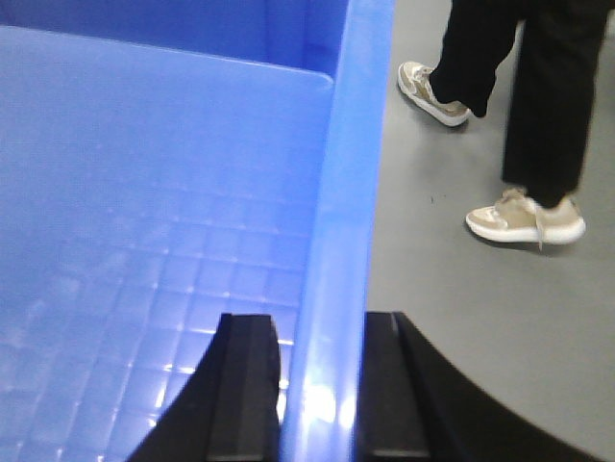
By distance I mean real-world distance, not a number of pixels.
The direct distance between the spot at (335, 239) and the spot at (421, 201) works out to 1000 millimetres.
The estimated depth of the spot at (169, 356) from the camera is 247 millimetres.
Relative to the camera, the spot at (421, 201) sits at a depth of 1128 millimetres.
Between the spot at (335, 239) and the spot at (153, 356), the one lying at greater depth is the spot at (153, 356).
